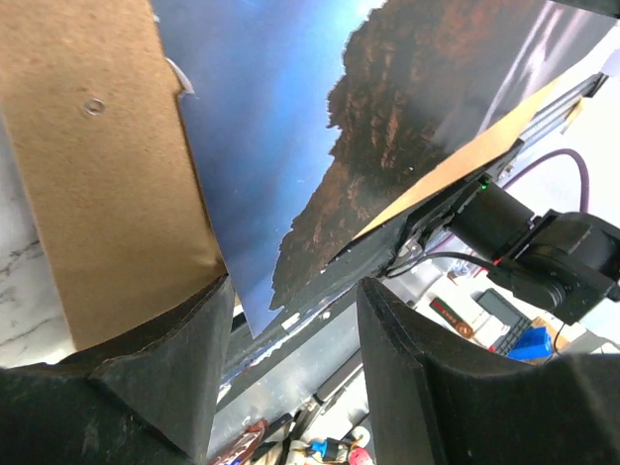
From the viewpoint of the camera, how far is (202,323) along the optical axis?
9.6 centimetres

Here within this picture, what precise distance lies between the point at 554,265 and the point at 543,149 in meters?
0.334

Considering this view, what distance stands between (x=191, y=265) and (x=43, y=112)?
7.3 centimetres

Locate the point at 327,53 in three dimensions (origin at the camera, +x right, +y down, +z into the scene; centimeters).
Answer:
(0.5, -5.0, 10.9)

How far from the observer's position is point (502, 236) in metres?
0.342

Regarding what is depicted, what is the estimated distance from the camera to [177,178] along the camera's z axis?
0.102 m

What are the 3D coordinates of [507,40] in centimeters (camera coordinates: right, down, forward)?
(9.9, -9.7, 19.2)

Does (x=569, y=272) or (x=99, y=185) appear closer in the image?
(x=99, y=185)

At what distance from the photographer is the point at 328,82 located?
0.117m

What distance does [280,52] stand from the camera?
0.097m

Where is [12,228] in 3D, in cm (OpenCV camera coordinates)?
(-6.4, -0.1, 8.3)

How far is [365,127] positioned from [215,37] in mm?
82

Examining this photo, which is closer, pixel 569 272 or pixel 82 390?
pixel 82 390

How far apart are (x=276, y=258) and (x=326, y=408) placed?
797mm

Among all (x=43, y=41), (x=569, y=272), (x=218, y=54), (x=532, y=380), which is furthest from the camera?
(x=569, y=272)

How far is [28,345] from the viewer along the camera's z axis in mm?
111

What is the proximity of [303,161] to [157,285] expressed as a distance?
2.55 inches

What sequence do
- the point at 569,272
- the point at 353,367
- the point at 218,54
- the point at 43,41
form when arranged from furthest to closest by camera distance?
the point at 353,367 → the point at 569,272 → the point at 218,54 → the point at 43,41

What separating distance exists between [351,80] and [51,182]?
8.9 cm

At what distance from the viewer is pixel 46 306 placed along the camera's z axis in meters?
0.105

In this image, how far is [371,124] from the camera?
0.154 m

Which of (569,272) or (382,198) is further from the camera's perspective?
(569,272)

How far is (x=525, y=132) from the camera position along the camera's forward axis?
1.369 ft
